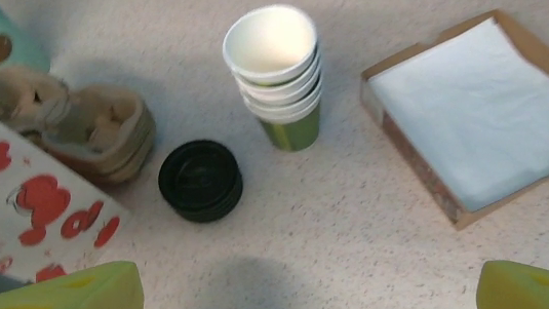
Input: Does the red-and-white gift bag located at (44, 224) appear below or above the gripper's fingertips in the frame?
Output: above
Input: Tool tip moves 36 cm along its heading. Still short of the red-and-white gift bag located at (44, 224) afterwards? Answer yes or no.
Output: no
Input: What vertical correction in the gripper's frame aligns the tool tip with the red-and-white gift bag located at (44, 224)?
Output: 17.6 cm down
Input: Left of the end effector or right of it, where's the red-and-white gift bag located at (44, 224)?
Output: left
